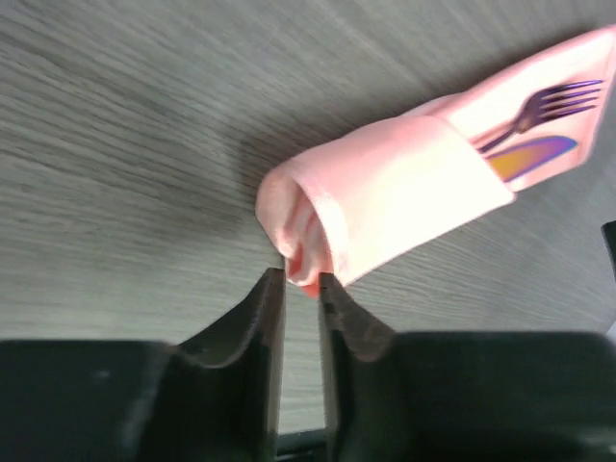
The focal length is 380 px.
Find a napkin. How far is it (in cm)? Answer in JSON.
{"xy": [362, 197], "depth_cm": 14.0}
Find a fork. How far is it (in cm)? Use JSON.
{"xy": [540, 110], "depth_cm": 23.2}
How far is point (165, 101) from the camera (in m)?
0.13
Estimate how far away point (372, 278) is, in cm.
22.9
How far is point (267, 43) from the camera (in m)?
0.14
